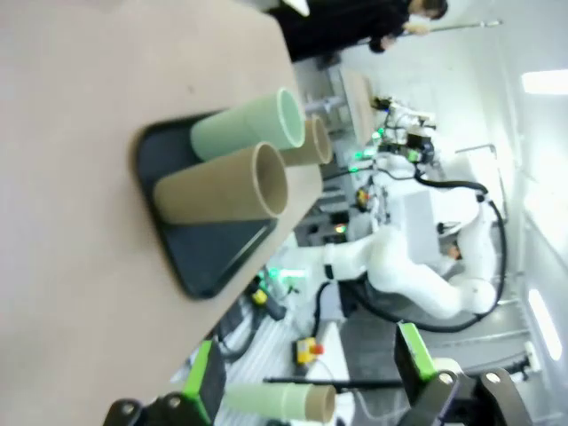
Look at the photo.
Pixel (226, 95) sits 595 millimeters from the camera.
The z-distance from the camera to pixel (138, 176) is 378 millimeters.
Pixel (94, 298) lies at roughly 297 millimeters from the camera.
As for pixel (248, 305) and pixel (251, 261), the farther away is pixel (248, 305).
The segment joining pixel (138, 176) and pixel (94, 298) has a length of 162 millimeters.
